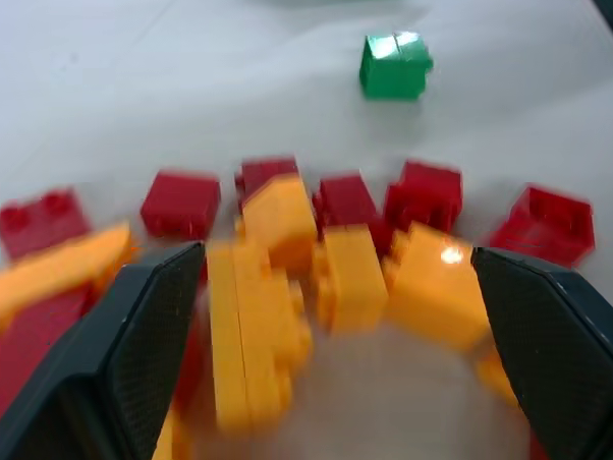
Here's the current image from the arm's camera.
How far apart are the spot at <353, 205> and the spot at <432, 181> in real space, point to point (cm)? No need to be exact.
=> 4 cm
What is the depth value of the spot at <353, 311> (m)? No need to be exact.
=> 0.15 m
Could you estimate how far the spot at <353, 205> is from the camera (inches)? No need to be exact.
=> 7 in
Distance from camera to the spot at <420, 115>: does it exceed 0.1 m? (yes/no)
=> Yes
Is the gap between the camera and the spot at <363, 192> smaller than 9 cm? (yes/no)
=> No
